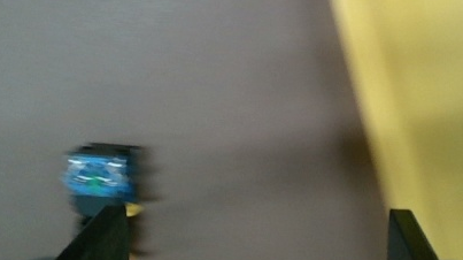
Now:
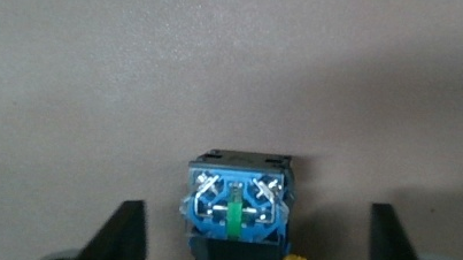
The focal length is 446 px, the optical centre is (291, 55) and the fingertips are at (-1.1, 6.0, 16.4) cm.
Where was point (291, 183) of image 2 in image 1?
[133, 163]
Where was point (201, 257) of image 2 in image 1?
[73, 204]
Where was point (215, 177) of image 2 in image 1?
[82, 161]
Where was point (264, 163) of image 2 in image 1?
[115, 153]
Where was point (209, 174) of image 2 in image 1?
[78, 159]
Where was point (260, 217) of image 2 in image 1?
[110, 183]
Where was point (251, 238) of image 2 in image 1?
[104, 194]
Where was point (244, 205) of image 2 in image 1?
[99, 176]
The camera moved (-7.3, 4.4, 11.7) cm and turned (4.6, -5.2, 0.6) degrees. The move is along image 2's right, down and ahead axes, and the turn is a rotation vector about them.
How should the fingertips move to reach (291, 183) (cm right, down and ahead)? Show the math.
Match in image 1: (133, 163)
Lens distortion: small
With the camera's turn undone = (133, 163) rotated by (-4.6, 5.2, -0.6) degrees = (176, 200)
Parallax in x = 176 - 291 = -115 px
Pixels from centre = 176 - 291 = -115 px
Depth = (focal length * move right - pixels from centre * move ahead) / parallax = (446 * (-7.3) - (-115) * 11.7) / (-115) = (-3255.8 - (-1345.5)) / (-115) = -1910.3 / (-115) = 16.6 cm
Right of the camera = (x - centre x) * depth / focal length = (291 - 291) * 16.6 / 446 = 0.0 cm
Down from the camera = (y - centre y) * depth / focal length = (183 - 55) * 16.6 / 446 = 4.8 cm
From the fingertips = (right, down, depth) - fingertips = (0.0, 4.8, 16.6) - (-1.1, 6.0, 16.4) = (1.1, -1.2, 0.2) cm
If I closed now, would that point be between the fingertips? maybe
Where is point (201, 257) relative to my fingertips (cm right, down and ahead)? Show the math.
Match in image 1: (73, 204)
Lens distortion: small
With the camera's turn undone = (73, 204) rotated by (-4.6, 5.2, -0.6) degrees = (117, 240)
Parallax in x = 117 - 201 = -84 px
Pixels from centre = 117 - 291 = -174 px
Depth = (focal length * move right - pixels from centre * move ahead) / parallax = (446 * (-7.3) - (-174) * 11.7) / (-84) = (-3255.8 - (-2035.8)) / (-84) = -1220 / (-84) = 14.5 cm
Right of the camera = (x - centre x) * depth / focal length = (201 - 291) * 14.5 / 446 = -2.9 cm
Down from the camera = (y - centre y) * depth / focal length = (257 - 55) * 14.5 / 446 = 6.6 cm
From the fingertips = (right, down, depth) - fingertips = (-2.9, 6.6, 14.5) - (-1.1, 6.0, 16.4) = (-1.8, 0.6, -1.9) cm
If I closed now, would that point be between the fingertips? yes
